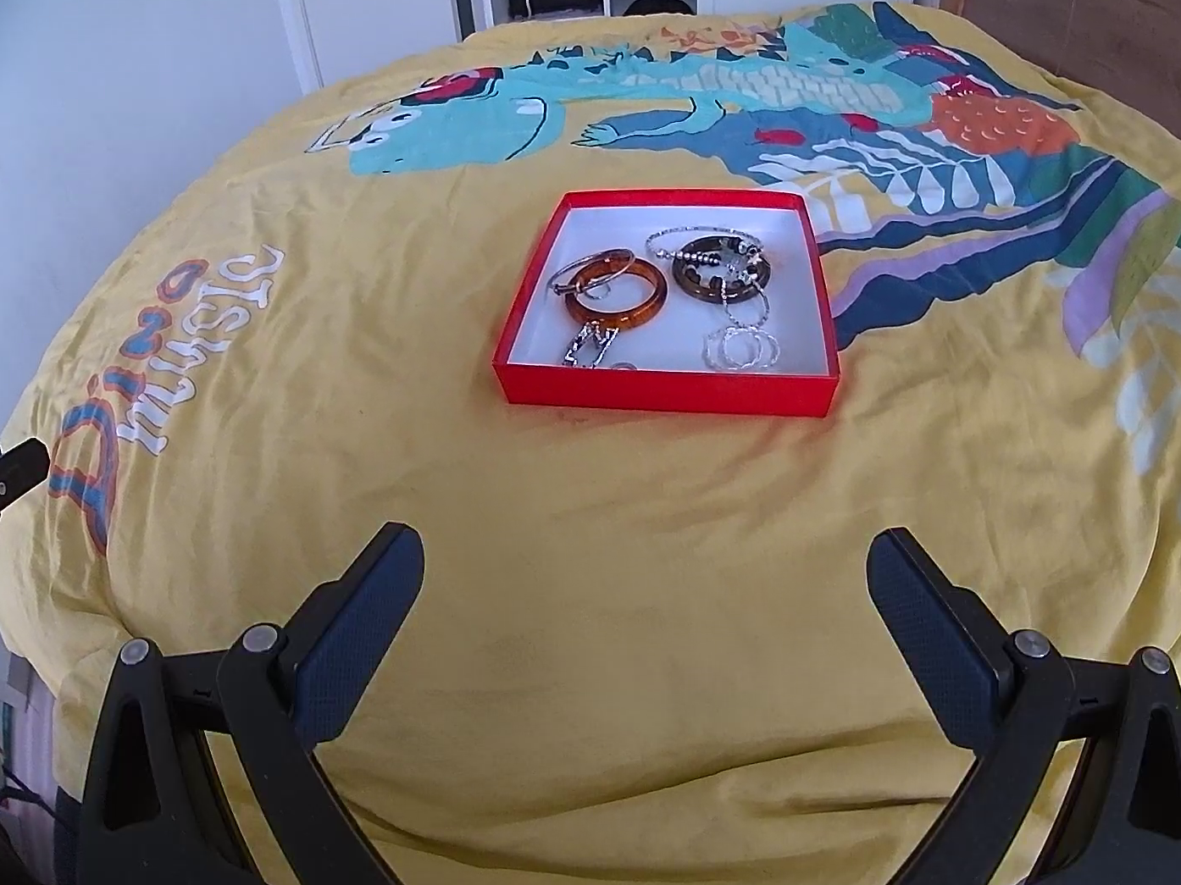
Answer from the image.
the red box - width:
21.5 centimeters.
